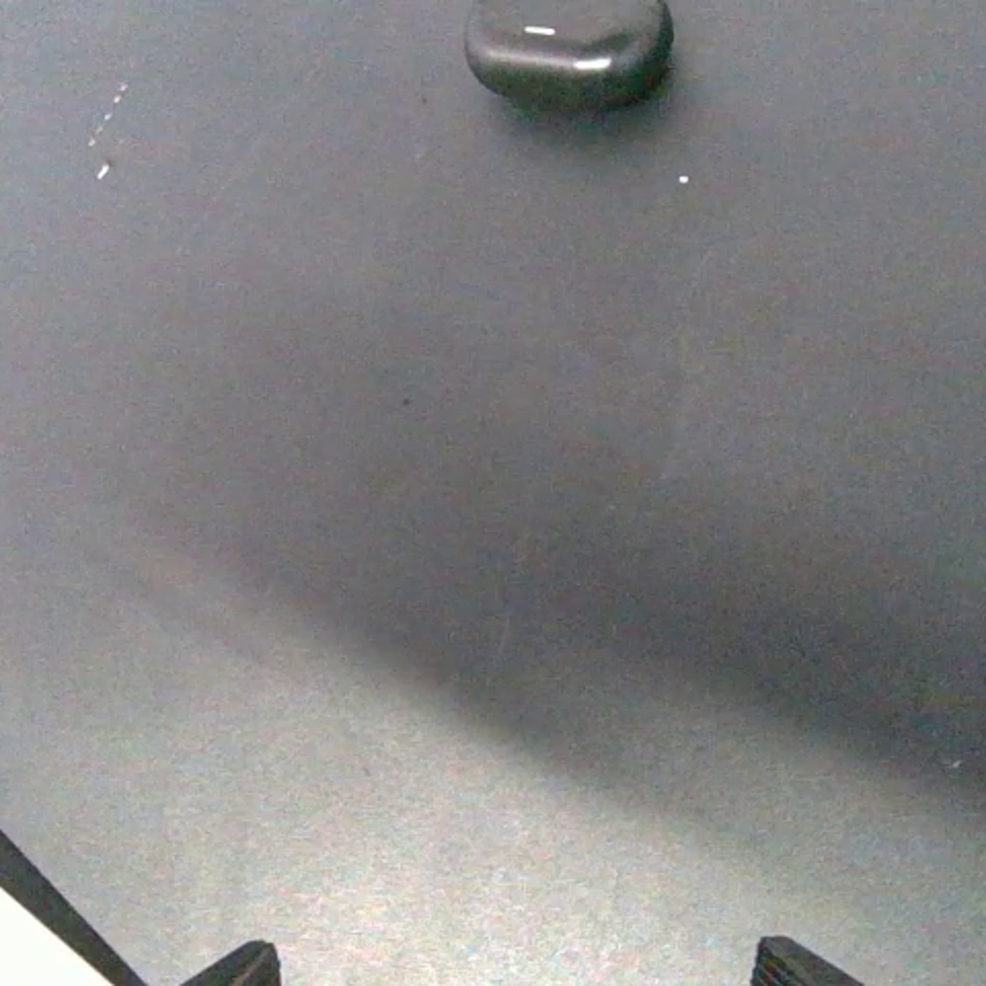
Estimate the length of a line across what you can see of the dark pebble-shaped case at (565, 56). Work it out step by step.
Physical size ≈ 6.3 cm
Opposite edges: (465, 56), (670, 56)
Size in the image = 670 - 465 = 205 px
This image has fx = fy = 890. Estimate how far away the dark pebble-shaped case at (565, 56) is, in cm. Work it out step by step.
Depth = focal length · physical size / size in the image = 890 · 6.3 / 205 = 27.4 cm
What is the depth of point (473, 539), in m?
0.25
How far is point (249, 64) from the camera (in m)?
0.35
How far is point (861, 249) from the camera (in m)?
0.23
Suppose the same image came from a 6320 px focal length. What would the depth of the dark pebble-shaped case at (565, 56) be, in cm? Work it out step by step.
Depth = focal length · physical size / size in the image = 6320 · 6.3 / 205 = 194.2 cm
